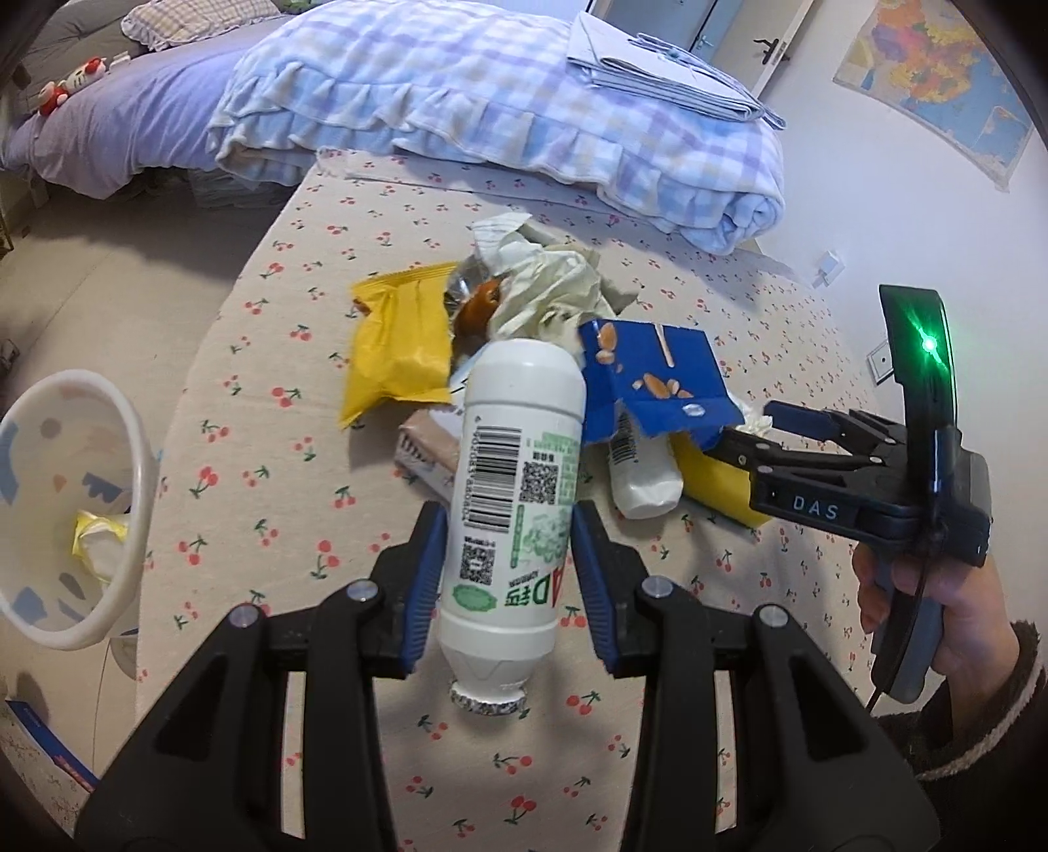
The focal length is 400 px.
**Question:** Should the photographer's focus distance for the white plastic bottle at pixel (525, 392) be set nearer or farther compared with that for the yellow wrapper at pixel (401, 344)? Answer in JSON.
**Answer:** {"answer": "nearer"}

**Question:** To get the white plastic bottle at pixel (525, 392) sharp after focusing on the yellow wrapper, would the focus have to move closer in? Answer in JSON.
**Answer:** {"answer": "yes"}

